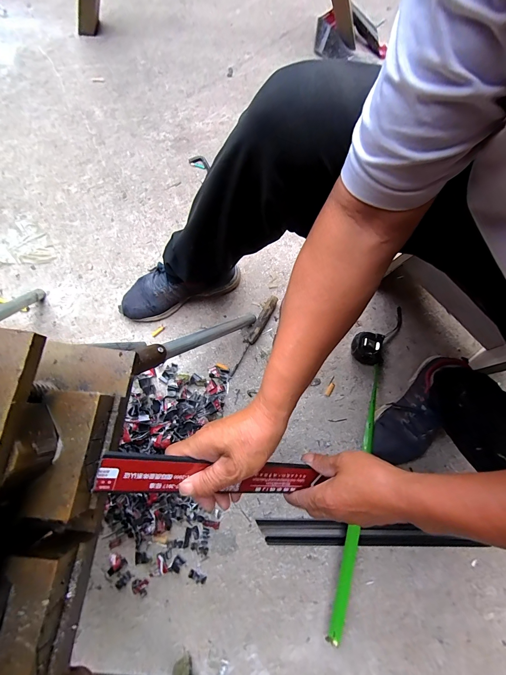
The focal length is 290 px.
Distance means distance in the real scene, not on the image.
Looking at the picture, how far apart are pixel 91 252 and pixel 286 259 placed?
503 millimetres

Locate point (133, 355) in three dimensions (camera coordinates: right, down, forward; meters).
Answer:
(-0.145, 0.021, 0.350)

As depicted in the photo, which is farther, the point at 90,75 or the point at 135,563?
the point at 90,75

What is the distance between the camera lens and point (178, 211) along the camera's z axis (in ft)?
2.510

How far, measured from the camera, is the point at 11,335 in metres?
0.215

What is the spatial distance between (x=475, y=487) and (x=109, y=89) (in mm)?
1228

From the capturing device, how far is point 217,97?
0.849 metres

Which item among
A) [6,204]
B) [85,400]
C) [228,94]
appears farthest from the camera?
[228,94]

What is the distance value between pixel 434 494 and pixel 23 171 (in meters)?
1.133

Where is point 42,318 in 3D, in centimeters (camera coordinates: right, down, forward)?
(-50.1, -4.6, 68.2)

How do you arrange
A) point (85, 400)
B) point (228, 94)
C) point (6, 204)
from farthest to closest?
point (228, 94) > point (6, 204) > point (85, 400)

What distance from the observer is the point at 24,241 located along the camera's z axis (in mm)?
735

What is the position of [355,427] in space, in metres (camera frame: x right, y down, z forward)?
(0.227, 0.200, 0.637)

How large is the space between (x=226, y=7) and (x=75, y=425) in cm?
134.9

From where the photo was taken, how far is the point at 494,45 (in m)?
0.159

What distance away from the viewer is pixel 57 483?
0.257 meters

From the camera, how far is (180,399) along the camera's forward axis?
2.092ft

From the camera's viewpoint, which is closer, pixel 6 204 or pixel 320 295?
pixel 320 295

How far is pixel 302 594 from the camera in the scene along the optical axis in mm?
558

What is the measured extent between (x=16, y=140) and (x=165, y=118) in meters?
0.426

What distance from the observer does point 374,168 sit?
23.1 cm

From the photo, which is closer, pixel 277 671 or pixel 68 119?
pixel 277 671

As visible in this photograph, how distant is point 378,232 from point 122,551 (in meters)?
0.711
